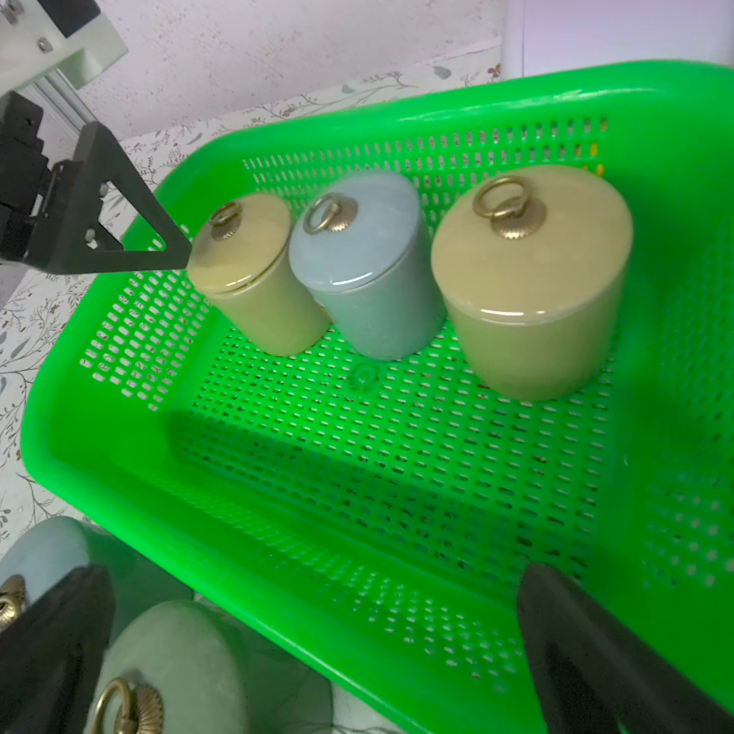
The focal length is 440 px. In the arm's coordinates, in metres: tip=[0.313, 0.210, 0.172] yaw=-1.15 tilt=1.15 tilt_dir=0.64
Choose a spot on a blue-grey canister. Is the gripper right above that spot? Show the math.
Blue-grey canister: at (361, 234)
Where the gripper would land: (420, 633)
Error right in the image ~ -0.002 m
Error up in the image ~ 0.169 m
Image right, in the arm's axes = (cos(yaw), sin(yaw)) = (cos(-1.15), sin(-1.15)) = (0.408, -0.913)
Image up, in the arm's axes = (-sin(yaw), cos(yaw)) = (0.913, 0.408)
Move = error right * image right + error up * image up = -0.002 * (0.408, -0.913) + 0.169 * (0.913, 0.408) = (0.153, 0.071) m
Goal = tip + move = (0.313, 0.210) + (0.153, 0.071) = (0.466, 0.281) m
Distance to move = sqrt(0.153**2 + 0.071**2) = 0.169 m
Lined up (within 0.02 m)? 0.169 >= 0.02, so no
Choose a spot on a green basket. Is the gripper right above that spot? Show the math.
Green basket: at (347, 492)
Where the gripper would land: (420, 633)
Error right in the image ~ -0.055 m
Error up in the image ~ 0.077 m
Image right, in the arm's axes = (cos(yaw), sin(yaw)) = (cos(-1.15), sin(-1.15)) = (0.408, -0.913)
Image up, in the arm's axes = (-sin(yaw), cos(yaw)) = (0.913, 0.408)
Move = error right * image right + error up * image up = -0.055 * (0.408, -0.913) + 0.077 * (0.913, 0.408) = (0.048, 0.082) m
Goal = tip + move = (0.313, 0.210) + (0.048, 0.082) = (0.361, 0.292) m
Distance to move = sqrt(0.048**2 + 0.082**2) = 0.095 m
Lined up (within 0.02 m)? 0.095 >= 0.02, so no
